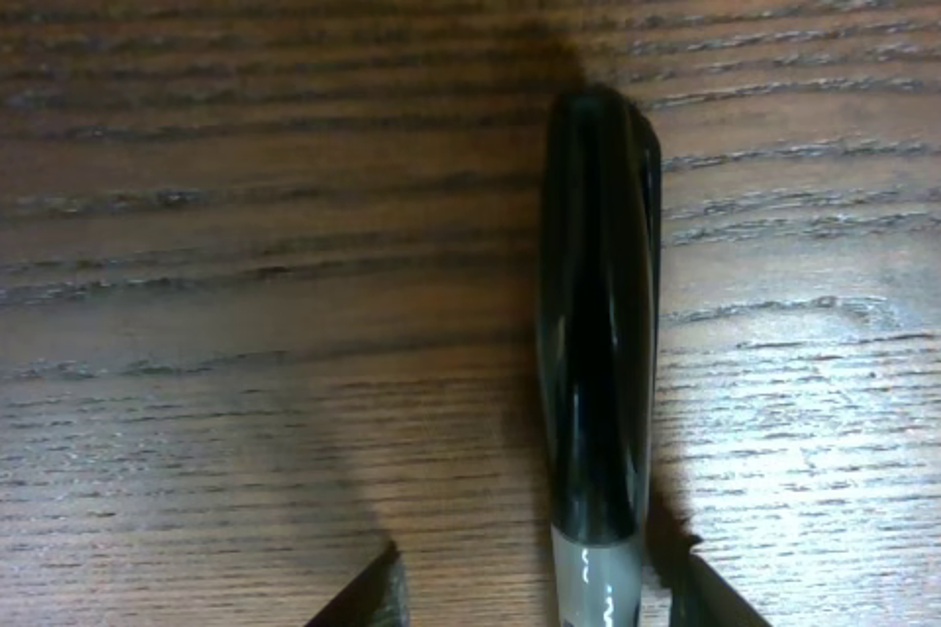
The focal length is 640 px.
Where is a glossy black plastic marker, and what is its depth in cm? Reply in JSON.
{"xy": [600, 183], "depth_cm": 6.3}
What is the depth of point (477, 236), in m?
0.073
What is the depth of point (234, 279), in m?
0.075
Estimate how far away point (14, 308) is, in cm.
7.6
